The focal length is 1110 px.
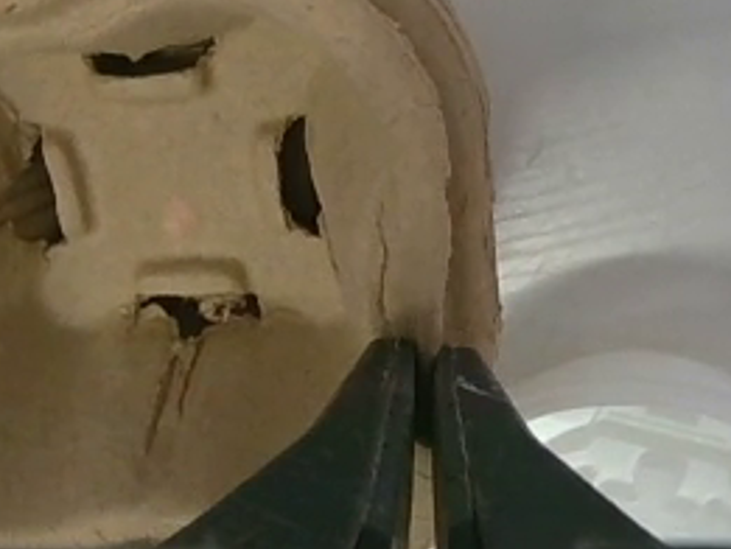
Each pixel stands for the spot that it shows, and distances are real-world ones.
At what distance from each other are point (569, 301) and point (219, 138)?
0.251ft

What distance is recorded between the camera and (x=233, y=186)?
0.188 m

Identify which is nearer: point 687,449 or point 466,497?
point 466,497

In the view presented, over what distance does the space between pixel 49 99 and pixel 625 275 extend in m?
0.110

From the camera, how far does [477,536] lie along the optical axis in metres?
0.084

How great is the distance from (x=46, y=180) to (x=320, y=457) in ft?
0.371

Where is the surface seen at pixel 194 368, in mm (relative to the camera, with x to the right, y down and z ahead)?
(-29, 16, 193)

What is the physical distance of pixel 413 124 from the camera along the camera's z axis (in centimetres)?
13.7

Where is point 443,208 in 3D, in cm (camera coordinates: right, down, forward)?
(1.0, -0.9, 14.2)

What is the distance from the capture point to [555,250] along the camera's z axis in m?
0.211

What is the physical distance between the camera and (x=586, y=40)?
194 millimetres

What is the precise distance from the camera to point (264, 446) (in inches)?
7.05

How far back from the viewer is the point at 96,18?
0.451 feet

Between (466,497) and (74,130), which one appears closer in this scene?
(466,497)

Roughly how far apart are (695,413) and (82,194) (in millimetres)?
120

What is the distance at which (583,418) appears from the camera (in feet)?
0.704

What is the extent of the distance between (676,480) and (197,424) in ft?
0.314

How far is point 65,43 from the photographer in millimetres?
143

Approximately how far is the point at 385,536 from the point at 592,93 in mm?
125

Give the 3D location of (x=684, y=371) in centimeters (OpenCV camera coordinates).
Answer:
(6.2, 1.9, 21.2)
